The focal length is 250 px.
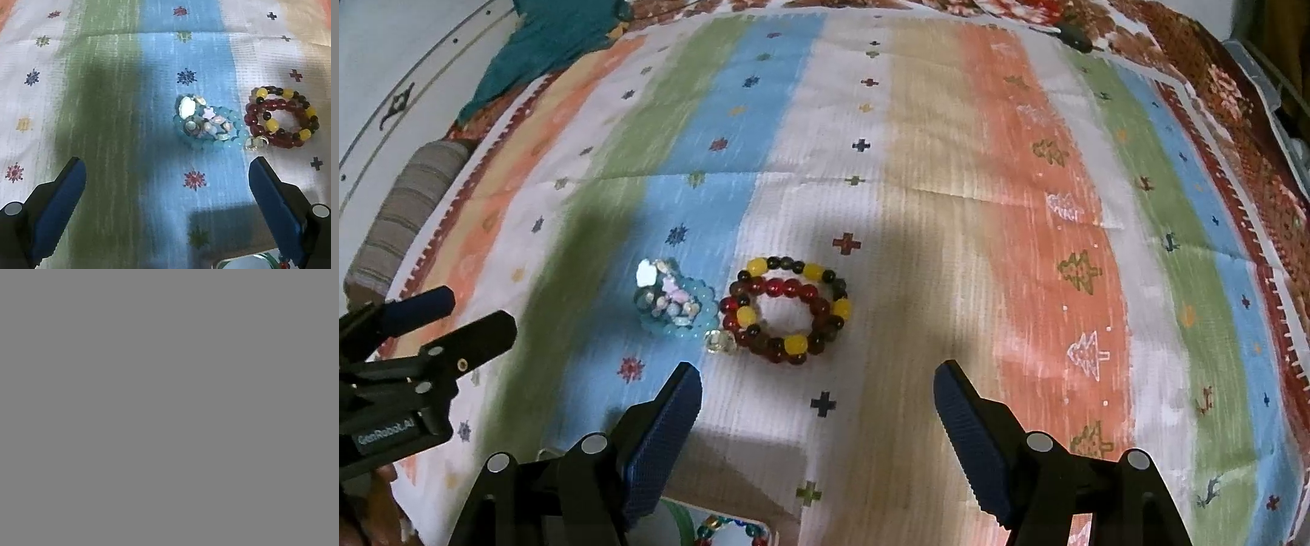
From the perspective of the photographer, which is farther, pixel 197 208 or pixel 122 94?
pixel 122 94

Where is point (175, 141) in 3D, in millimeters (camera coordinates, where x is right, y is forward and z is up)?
(10, 249, -7)

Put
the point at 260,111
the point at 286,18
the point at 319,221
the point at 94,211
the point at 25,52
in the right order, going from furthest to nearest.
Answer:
the point at 286,18, the point at 25,52, the point at 260,111, the point at 94,211, the point at 319,221

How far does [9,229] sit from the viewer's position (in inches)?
2.61

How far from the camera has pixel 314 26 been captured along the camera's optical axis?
12.30 inches

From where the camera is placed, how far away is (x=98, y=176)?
229mm

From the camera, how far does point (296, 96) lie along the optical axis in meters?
0.27

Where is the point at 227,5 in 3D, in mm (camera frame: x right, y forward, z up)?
(94, 320, 189)

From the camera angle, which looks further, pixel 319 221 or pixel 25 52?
pixel 25 52

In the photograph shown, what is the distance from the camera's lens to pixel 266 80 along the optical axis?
27.3cm

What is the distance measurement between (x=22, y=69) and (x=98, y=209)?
0.20 metres

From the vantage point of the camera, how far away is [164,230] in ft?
0.71

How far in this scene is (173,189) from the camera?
0.761 ft

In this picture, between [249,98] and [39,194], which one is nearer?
[39,194]

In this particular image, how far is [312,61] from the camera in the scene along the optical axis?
285 mm

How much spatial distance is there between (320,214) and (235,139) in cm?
18.1

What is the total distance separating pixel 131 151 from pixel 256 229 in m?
0.15

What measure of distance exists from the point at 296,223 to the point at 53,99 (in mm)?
260

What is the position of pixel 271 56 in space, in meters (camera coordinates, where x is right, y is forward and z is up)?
(0.138, 0.285, 0.098)

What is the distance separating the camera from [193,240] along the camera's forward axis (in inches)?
8.46

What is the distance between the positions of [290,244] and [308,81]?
0.883ft

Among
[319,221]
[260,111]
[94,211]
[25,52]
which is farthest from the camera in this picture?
[25,52]

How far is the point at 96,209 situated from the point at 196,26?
255mm
